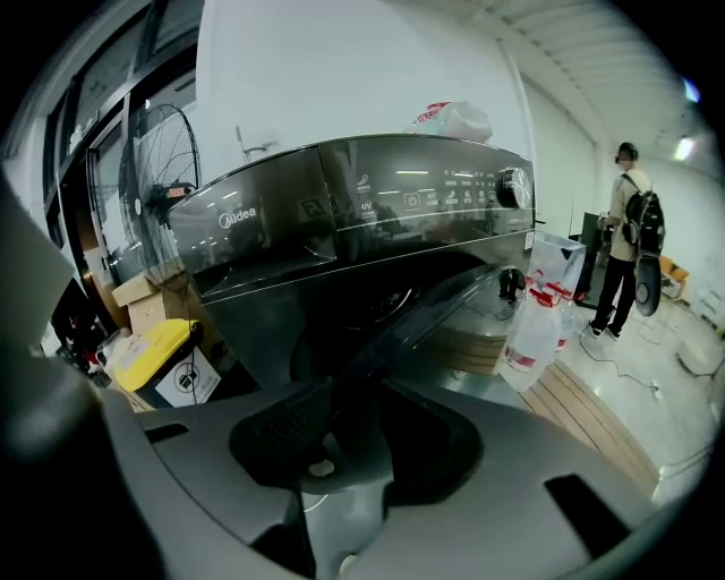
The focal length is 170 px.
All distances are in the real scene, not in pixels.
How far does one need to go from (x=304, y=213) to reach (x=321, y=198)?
23 millimetres

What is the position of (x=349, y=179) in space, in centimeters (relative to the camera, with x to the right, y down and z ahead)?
(-1.0, -11.4, 15.2)

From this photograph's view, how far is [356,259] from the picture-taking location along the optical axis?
190mm

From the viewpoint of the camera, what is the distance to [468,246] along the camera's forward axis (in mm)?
209

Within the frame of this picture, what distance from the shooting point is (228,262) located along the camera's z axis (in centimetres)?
16.9

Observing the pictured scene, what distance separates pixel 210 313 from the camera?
0.633 feet

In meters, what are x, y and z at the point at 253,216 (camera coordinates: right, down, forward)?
(-0.110, -0.080, 0.153)

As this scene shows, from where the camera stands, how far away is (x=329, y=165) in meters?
0.143

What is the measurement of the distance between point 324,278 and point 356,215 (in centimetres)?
7.7

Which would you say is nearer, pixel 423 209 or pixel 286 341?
pixel 423 209

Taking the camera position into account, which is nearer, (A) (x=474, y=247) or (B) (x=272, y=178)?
(B) (x=272, y=178)

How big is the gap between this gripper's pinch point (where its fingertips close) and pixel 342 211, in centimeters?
15.0

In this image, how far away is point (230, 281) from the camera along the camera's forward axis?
179 millimetres

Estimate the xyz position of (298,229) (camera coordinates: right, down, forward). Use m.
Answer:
(-0.063, -0.067, 0.166)

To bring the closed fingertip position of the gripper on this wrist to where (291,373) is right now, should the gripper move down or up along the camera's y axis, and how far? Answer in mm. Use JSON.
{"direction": "down", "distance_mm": 81}

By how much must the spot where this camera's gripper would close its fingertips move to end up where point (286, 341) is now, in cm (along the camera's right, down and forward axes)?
(-9.7, 1.5, 12.2)

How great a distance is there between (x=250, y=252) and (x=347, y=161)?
0.139m

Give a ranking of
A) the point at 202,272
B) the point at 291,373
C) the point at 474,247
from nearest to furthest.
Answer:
the point at 202,272 < the point at 474,247 < the point at 291,373

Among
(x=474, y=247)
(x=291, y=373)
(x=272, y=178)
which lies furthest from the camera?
(x=291, y=373)

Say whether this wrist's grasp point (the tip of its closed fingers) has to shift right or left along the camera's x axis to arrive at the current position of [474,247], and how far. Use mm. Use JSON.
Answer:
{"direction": "right", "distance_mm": 170}

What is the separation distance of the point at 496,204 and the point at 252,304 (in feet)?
1.189

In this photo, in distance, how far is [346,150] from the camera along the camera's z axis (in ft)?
0.455

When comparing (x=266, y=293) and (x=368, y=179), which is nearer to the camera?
(x=368, y=179)

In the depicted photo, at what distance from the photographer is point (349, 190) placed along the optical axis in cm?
15.7

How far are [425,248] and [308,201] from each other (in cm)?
14.3

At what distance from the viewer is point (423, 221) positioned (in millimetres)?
182

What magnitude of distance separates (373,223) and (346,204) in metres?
0.035
